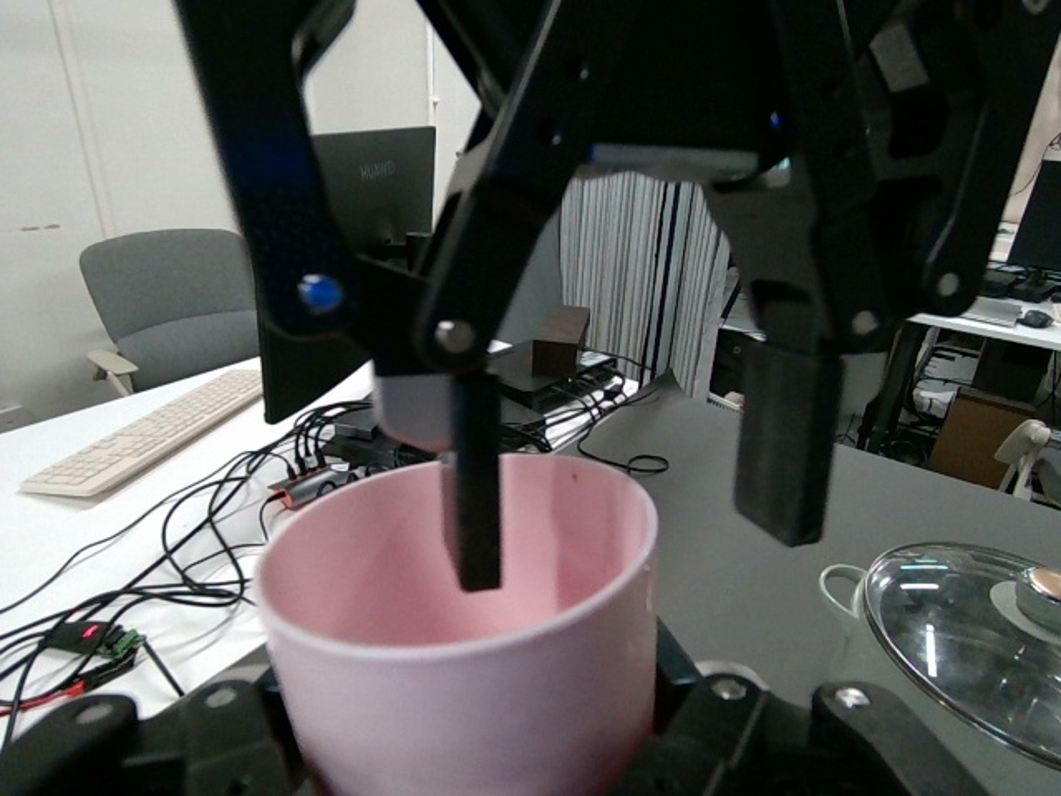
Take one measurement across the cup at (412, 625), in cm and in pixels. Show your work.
Real span ≈ 6.1 cm
Endpoints: (264, 625), (655, 625)
Apparent span = 655 − 264 = 391 px
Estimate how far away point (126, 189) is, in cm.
201.9
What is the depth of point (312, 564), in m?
0.121
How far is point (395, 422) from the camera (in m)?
0.118
